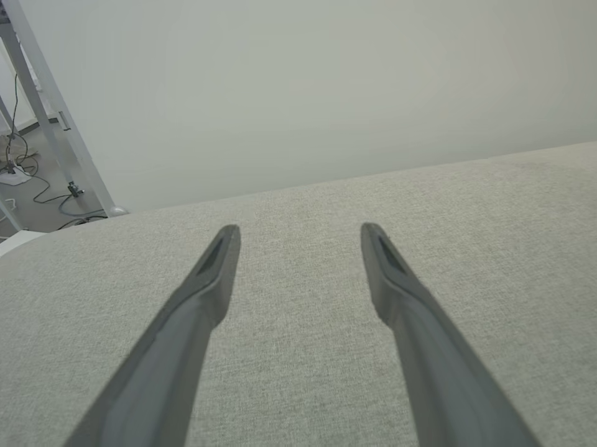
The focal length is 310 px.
1. Estimate the camera's range to point [102, 225]. Roughly is fine.
Its depth is about 35 centimeters.
2. Is point [203, 131] further back in the scene than point [531, 158]?
Yes
3. Point [361, 79] is further than point [360, 187] by how much? Roughly is fine.
By about 12 centimeters.
